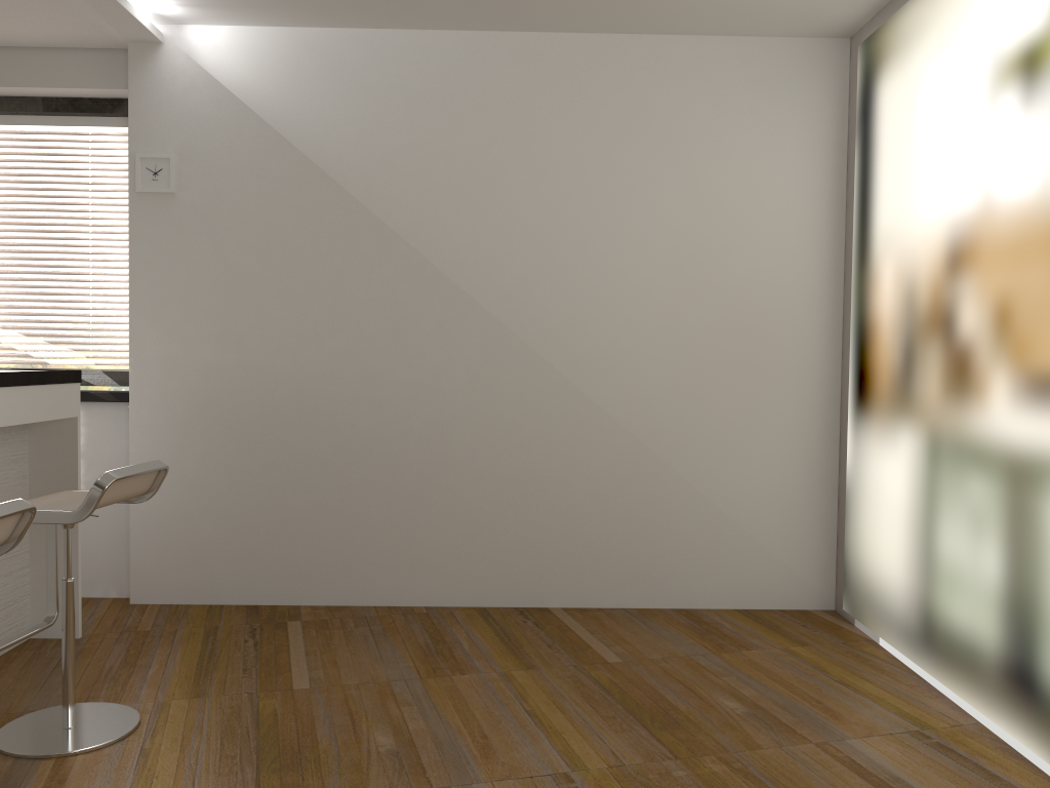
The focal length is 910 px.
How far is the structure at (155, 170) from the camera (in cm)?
428.8
